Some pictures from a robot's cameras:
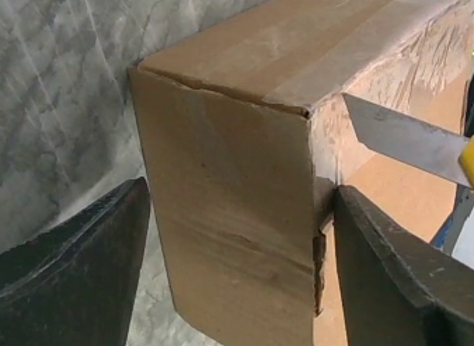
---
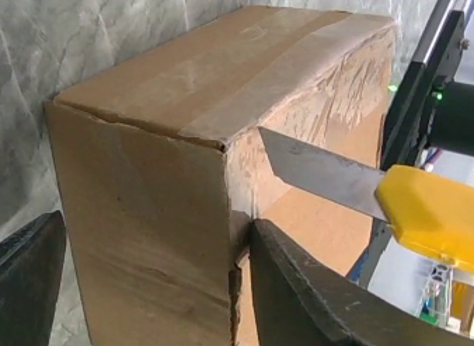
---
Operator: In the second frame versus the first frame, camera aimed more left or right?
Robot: right
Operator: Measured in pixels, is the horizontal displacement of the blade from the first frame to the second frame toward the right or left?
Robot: left
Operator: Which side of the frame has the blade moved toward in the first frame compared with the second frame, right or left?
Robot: right
